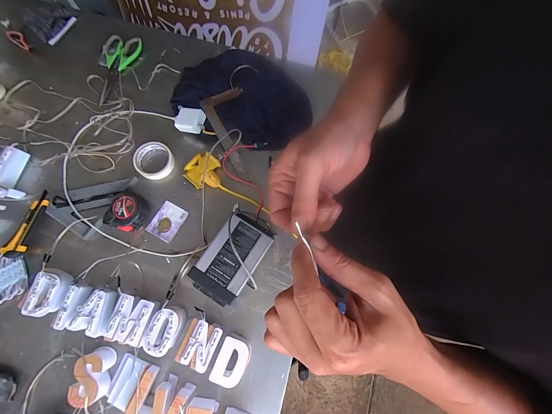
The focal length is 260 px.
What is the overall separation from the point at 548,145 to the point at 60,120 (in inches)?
38.35

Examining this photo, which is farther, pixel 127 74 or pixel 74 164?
pixel 127 74

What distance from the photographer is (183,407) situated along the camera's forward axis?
0.488m

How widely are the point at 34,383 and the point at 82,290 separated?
0.204m

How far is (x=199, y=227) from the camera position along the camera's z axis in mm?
620

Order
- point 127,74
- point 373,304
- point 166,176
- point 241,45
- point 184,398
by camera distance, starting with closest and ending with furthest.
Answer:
point 373,304 → point 184,398 → point 166,176 → point 127,74 → point 241,45

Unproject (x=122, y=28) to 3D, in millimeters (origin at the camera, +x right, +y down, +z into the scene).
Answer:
(-468, -543, 802)

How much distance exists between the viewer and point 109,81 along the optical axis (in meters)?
0.750

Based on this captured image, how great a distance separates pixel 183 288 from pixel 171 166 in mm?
303

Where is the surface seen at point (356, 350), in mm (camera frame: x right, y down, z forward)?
(50, 89, 163)

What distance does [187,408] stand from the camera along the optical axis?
1.578ft

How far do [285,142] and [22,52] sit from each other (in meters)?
0.834

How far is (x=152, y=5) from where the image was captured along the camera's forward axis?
1.555 metres

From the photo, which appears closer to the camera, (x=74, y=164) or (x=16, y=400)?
(x=16, y=400)

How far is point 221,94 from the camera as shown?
694 mm

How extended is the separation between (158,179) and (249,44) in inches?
45.25

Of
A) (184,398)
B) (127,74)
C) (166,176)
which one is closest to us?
(184,398)

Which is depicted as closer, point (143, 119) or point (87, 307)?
point (87, 307)

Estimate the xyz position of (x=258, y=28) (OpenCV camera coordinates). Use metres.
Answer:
(-0.096, -0.966, 1.426)

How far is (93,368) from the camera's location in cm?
50.7

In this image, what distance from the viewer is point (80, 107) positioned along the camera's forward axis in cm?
71.4

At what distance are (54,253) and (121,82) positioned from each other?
484 mm

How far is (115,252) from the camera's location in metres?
0.596
